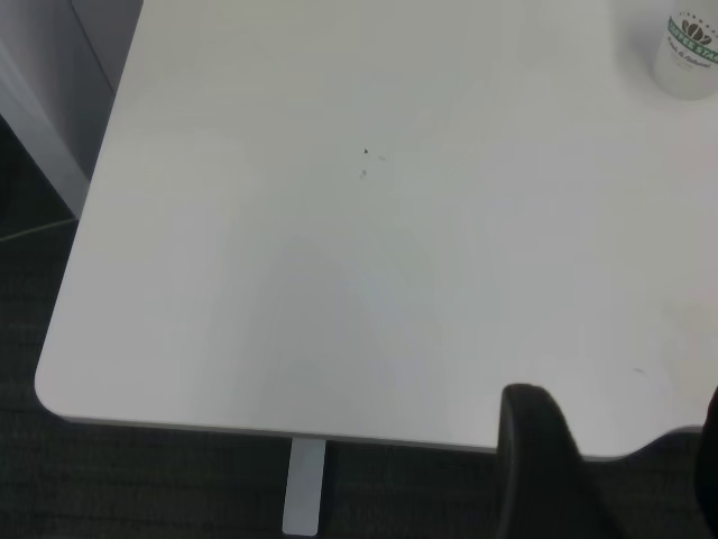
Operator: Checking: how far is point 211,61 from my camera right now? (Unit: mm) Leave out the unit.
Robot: 598
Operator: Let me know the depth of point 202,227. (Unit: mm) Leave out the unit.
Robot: 529
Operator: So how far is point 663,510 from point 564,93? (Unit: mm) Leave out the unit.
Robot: 894
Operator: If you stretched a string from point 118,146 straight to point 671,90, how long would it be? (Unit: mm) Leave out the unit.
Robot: 460
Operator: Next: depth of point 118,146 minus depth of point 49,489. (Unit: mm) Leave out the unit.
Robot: -646
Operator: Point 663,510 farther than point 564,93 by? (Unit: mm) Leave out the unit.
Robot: 610
